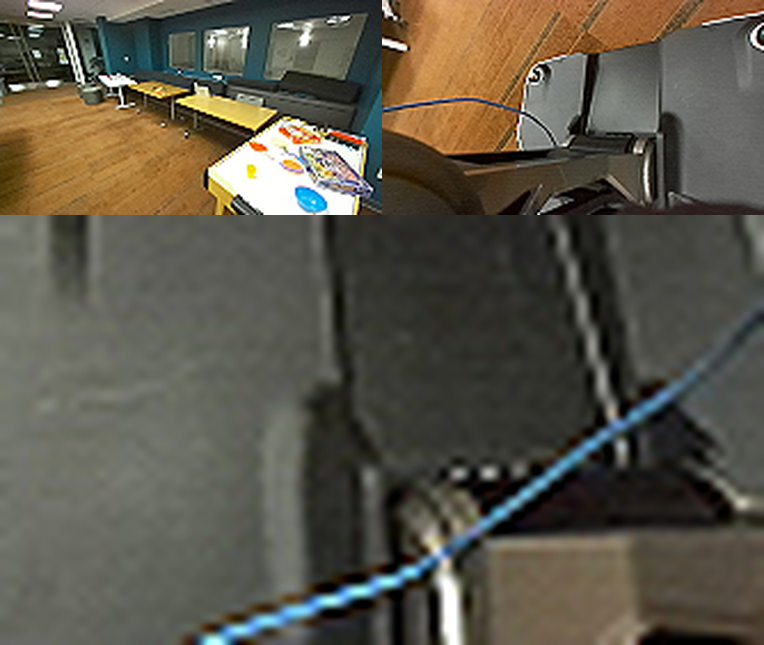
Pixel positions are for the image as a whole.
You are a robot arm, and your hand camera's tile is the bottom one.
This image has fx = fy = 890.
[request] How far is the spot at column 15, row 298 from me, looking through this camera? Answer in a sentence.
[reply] The spot at column 15, row 298 has a depth from the camera of 43.0 cm.
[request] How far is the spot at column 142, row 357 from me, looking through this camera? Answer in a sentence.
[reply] The spot at column 142, row 357 has a depth from the camera of 44.1 cm.
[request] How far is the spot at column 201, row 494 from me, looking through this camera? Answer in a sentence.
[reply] The spot at column 201, row 494 has a depth from the camera of 43.4 cm.
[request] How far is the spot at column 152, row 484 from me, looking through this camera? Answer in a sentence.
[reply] The spot at column 152, row 484 has a depth from the camera of 42.9 cm.
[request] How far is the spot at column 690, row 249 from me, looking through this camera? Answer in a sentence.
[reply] The spot at column 690, row 249 has a depth from the camera of 58.8 cm.
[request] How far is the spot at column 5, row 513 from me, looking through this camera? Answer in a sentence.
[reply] The spot at column 5, row 513 has a depth from the camera of 41.1 cm.
